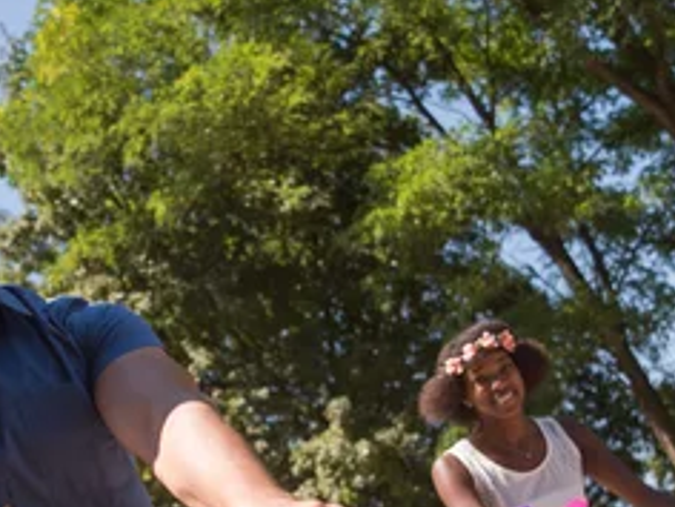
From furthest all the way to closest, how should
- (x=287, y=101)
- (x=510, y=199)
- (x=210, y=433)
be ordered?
(x=287, y=101), (x=510, y=199), (x=210, y=433)

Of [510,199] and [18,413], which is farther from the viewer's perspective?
[510,199]

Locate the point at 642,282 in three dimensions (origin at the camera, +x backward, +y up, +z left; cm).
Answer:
(-1692, -37, -385)

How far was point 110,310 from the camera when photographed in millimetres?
2599

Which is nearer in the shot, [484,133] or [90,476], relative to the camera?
[90,476]

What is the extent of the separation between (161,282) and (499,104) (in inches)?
212

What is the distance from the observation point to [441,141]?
589 inches

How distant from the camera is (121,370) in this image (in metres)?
2.45

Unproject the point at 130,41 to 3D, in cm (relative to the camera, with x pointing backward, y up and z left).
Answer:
(-1698, 267, 263)

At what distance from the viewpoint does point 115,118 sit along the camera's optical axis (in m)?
17.9

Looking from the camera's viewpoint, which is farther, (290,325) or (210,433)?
(290,325)

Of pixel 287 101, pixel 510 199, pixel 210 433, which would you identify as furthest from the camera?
pixel 287 101

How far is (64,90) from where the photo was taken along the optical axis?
17.4m

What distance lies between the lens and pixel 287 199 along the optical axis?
709 inches

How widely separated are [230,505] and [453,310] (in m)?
14.6

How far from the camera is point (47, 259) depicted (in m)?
19.9

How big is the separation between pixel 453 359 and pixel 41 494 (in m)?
2.87

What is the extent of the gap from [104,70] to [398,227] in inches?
188

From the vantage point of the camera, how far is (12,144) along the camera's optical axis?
18.3m

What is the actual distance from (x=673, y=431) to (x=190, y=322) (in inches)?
268

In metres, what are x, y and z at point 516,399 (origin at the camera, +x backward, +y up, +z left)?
(-4.99, -0.55, -0.67)

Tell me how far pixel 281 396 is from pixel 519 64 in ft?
18.5

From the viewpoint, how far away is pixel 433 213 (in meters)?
14.7
